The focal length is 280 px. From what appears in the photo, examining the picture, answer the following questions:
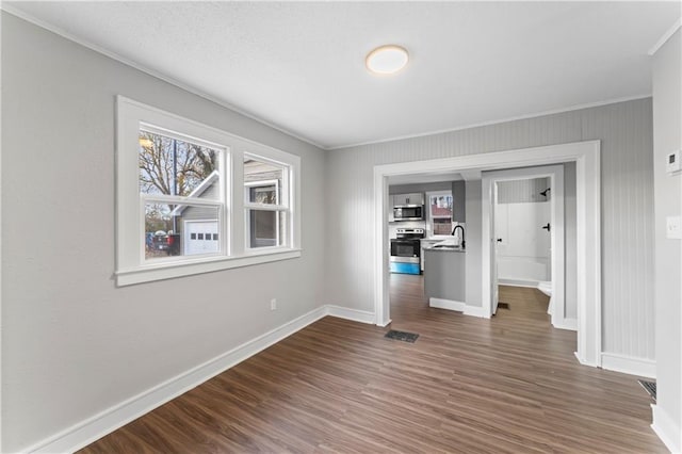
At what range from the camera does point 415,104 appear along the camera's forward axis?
8.84ft

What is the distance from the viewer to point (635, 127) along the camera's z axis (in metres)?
2.52

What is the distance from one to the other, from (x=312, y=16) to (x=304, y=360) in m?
2.85

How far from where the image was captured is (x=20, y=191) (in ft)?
4.96

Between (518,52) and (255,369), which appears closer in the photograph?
(518,52)

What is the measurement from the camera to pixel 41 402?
5.17 feet

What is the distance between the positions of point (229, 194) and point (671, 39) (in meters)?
3.41

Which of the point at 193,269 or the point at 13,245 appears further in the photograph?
the point at 193,269

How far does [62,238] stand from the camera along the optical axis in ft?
5.44

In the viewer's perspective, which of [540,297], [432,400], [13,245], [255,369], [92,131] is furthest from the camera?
[540,297]

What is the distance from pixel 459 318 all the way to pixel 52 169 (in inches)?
179

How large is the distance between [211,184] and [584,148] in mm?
3646

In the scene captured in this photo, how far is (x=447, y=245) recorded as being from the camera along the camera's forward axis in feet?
17.1

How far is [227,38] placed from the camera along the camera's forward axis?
1.72m

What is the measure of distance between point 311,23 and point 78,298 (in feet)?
7.18

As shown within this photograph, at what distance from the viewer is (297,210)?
3.69 m

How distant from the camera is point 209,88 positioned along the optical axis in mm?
2369

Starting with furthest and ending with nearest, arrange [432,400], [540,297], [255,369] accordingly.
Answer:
[540,297] → [255,369] → [432,400]

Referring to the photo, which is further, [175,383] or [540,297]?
[540,297]

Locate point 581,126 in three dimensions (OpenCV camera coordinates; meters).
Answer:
(2.36, -0.99, 2.71)

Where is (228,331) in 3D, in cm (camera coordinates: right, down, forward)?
(-110, 103, 271)

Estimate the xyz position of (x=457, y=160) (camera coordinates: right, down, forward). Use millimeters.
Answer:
(1389, -793, 3289)

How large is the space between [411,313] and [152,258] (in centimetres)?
351
